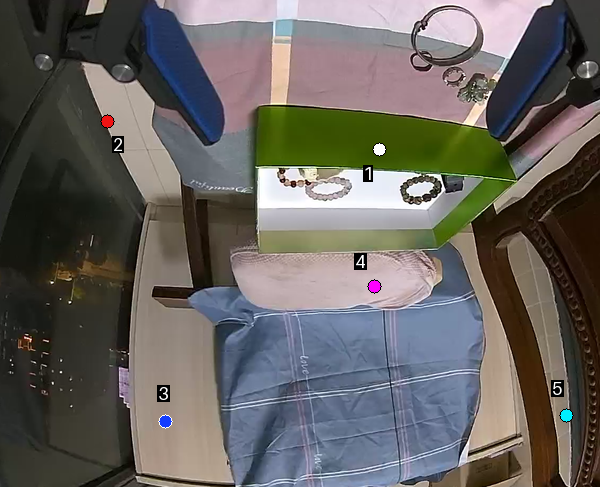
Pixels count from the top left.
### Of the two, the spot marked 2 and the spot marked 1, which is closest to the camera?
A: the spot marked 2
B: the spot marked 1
B

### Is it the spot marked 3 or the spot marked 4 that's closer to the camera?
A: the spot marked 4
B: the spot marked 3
A

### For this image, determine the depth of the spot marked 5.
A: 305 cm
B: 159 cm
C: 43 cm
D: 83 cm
D

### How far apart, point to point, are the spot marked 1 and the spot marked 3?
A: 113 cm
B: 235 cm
A

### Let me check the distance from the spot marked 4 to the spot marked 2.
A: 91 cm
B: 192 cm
A

